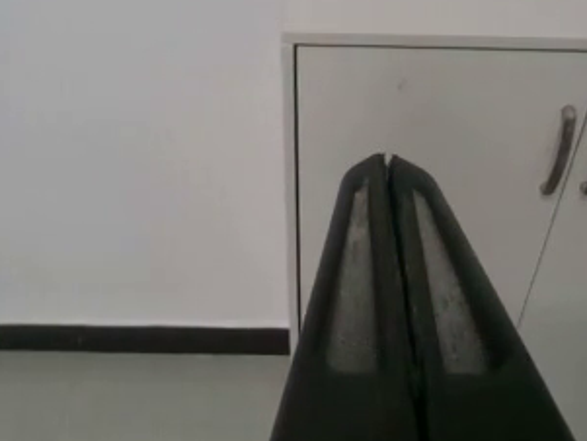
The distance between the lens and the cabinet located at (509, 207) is 62 cm.
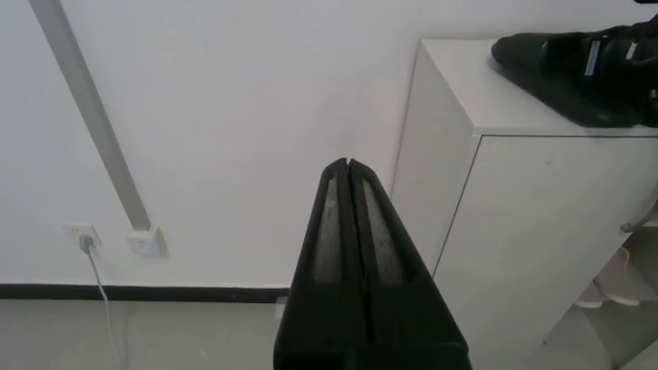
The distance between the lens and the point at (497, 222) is 48 cm.
